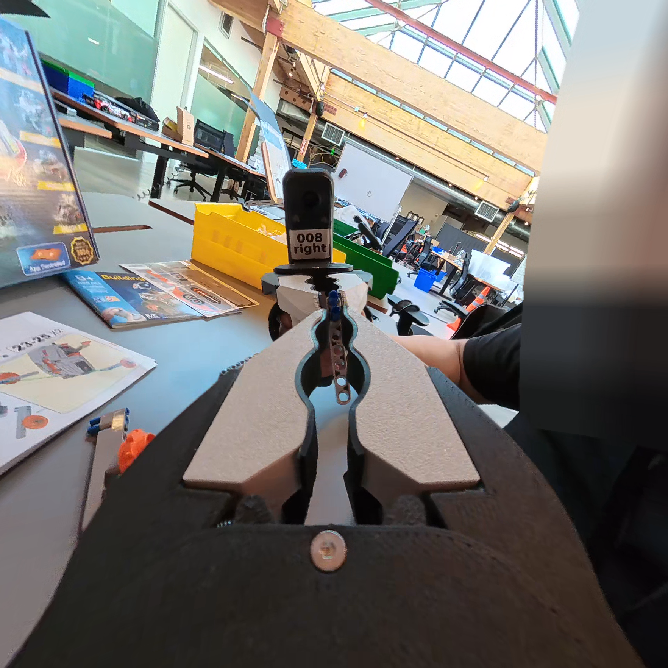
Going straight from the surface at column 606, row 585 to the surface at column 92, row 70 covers 632.1cm.
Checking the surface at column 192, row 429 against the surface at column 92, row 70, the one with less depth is the surface at column 192, row 429.
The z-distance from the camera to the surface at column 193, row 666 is 3.9cm.
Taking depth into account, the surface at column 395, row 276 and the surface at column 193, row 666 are 93.9cm apart.
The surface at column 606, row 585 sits 19.4cm from the camera.
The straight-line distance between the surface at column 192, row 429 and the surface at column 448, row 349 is 41.7cm.
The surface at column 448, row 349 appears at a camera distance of 44.0cm.
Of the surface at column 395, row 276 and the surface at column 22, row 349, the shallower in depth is the surface at column 22, row 349.
